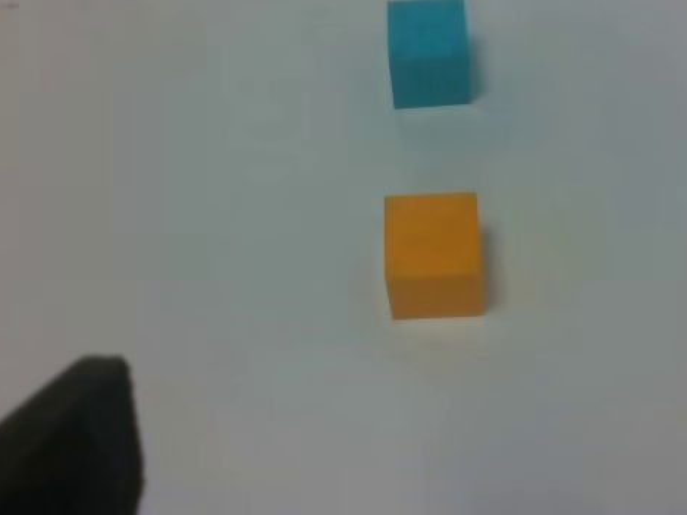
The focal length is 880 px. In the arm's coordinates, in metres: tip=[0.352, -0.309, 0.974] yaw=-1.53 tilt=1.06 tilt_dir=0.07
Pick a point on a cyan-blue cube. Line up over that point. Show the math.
Cyan-blue cube: at (429, 41)
Where the gripper would land: below the picture
Offset right in the picture ≈ 0.003 m
Offset up in the picture ≈ 0.269 m
Picture right, in the arm's axes = (cos(yaw), sin(yaw)) = (cos(-1.53), sin(-1.53)) = (0.041, -0.999)
Picture up, in the arm's axes = (-sin(yaw), cos(yaw)) = (0.999, 0.041)
Move = offset right × picture right + offset up × picture up = 0.003 × (0.041, -0.999) + 0.269 × (0.999, 0.041) = (0.269, 0.008) m
Target = tip + move = (0.352, -0.309) + (0.269, 0.008) = (0.621, -0.301) m
Distance to move = √(0.269² + 0.008²) = 0.269 m
Lined up to begin with (within 0.02 m)? 0.269 ≥ 0.02, so no
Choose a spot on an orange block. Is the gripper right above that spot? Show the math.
Orange block: at (432, 229)
Where the gripper would land: below the picture
Offset right in the picture ≈ 0.002 m
Offset up in the picture ≈ 0.160 m
Picture right, in the arm's axes = (cos(yaw), sin(yaw)) = (cos(-1.53), sin(-1.53)) = (0.041, -0.999)
Picture up, in the arm's axes = (-sin(yaw), cos(yaw)) = (0.999, 0.041)
Move = offset right × picture right + offset up × picture up = 0.002 × (0.041, -0.999) + 0.160 × (0.999, 0.041) = (0.160, 0.005) m
Target = tip + move = (0.352, -0.309) + (0.160, 0.005) = (0.512, -0.304) m
Distance to move = √(0.160² + 0.005²) = 0.160 m
Lined up (within 0.02 m)? 0.160 ≥ 0.02, so no
